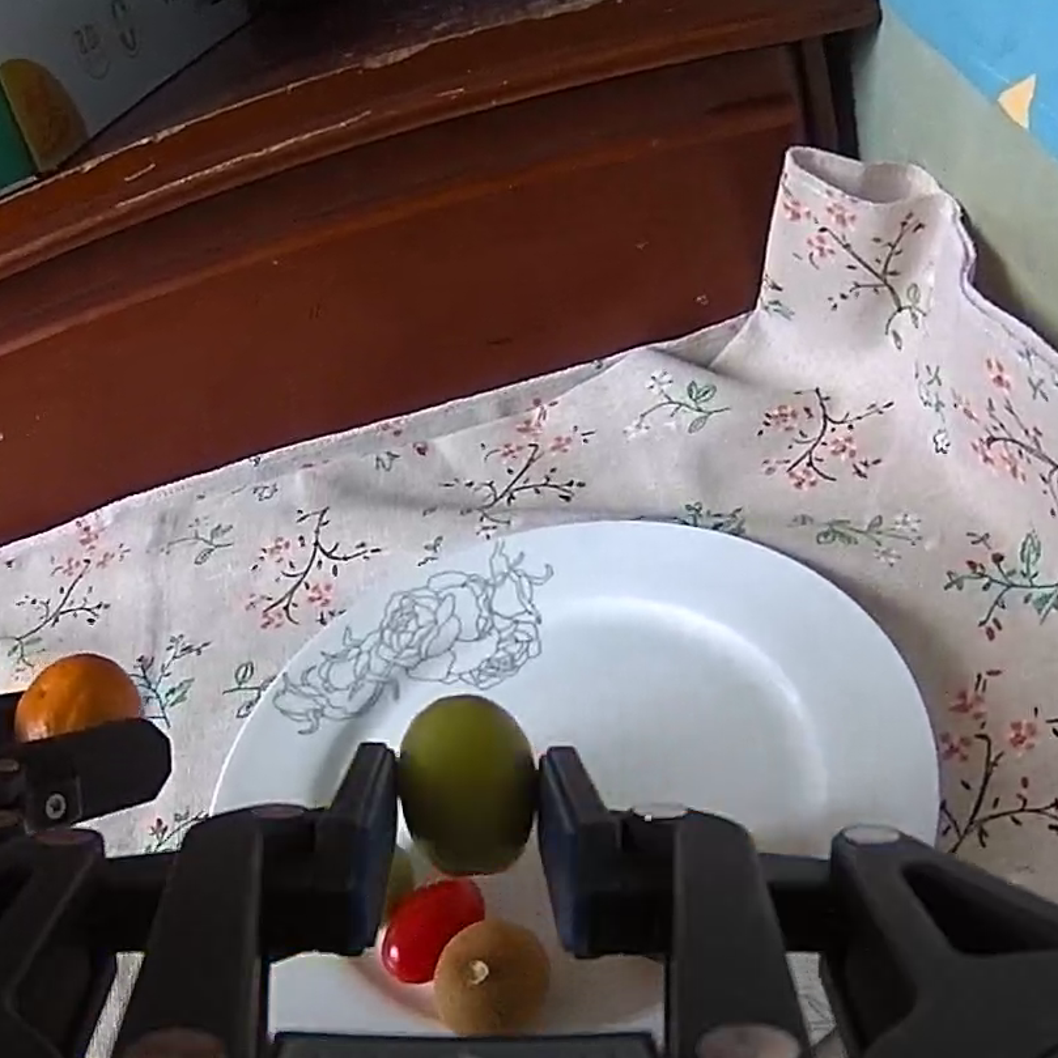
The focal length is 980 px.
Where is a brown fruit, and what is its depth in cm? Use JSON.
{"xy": [489, 974], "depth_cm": 20.1}
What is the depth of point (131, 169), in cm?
31.7
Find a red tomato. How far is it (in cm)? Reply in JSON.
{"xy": [421, 927], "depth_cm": 22.6}
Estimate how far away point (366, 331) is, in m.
0.385
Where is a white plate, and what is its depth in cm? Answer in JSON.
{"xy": [734, 654], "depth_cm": 28.2}
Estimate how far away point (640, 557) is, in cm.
31.4
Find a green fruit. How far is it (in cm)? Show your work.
Position in the image: (468, 781)
Edge pixels: (468, 695), (468, 875)
Apparent span = 875 - 695 = 180 px
Real span ≈ 2.6 cm
Distance = focal length · real span / apparent span = 980 · 2.6 / 180 = 14.2 cm
